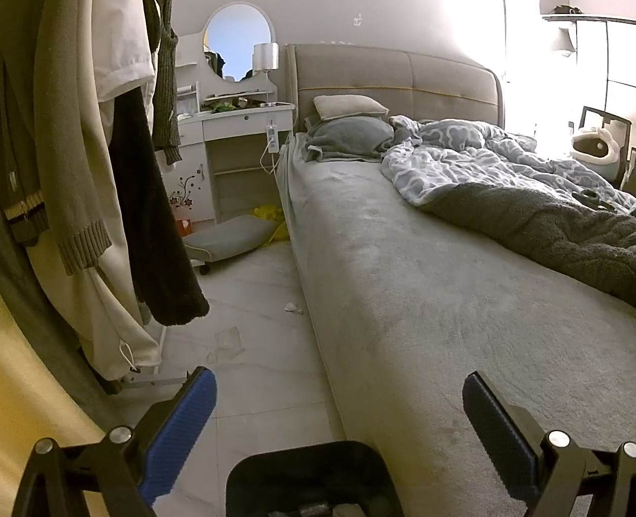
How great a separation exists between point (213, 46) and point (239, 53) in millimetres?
171

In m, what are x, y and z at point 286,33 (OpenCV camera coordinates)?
(-0.212, -1.380, 1.524)

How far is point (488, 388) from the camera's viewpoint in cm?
8.3

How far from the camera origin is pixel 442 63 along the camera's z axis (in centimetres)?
165.1

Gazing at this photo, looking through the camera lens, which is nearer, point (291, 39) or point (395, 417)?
point (395, 417)

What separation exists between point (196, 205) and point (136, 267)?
46.53 inches

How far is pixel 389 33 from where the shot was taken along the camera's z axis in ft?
5.294

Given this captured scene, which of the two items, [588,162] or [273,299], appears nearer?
[273,299]

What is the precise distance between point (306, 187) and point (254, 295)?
0.452 meters

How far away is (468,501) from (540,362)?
0.607ft

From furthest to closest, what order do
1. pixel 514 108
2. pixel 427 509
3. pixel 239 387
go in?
1. pixel 514 108
2. pixel 239 387
3. pixel 427 509

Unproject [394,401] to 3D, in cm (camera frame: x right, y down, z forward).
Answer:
(8.8, 16.5, 32.4)

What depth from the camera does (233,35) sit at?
1.468m

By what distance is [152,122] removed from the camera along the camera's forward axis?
826 mm

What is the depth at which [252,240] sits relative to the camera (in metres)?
1.453

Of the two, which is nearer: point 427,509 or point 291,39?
point 427,509

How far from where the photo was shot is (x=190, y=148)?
1.473 meters

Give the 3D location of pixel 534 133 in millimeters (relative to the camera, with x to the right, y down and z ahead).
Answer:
(1775, -1099, 1973)

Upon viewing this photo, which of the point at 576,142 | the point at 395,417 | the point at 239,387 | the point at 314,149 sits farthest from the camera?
the point at 576,142

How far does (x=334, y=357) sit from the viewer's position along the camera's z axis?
618 mm

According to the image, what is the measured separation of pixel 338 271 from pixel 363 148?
2.654 feet

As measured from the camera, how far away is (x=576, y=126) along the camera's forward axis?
1508 mm

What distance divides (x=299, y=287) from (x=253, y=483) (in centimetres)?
86.9
